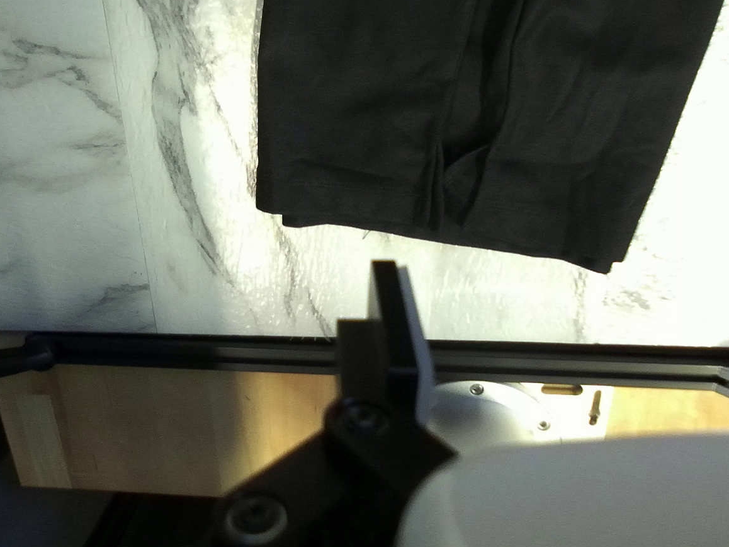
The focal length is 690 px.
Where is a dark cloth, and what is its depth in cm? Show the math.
Position in the image: (479, 58)
Endpoints: (258, 101), (683, 103)
Size in pixels = sqrt((683 - 258)**2 + (103 - 101)**2) = 425 px
True size ~ 23.7 cm
Depth = focal length * true size / size in pixels = 690 * 23.7 / 425 = 38.5 cm
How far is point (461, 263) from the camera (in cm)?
45.1
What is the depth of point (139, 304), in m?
0.495
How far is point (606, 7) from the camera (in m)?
0.364
